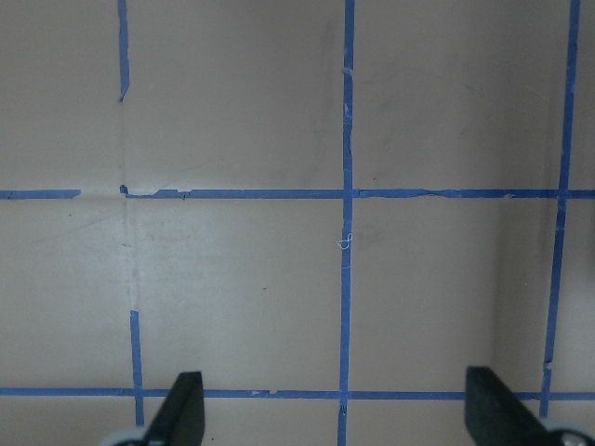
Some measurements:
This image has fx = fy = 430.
camera range to the spot at (169, 57) (cm):
47
the spot at (183, 386) camera depth (cm):
13
depth to the spot at (244, 287) (cm):
50
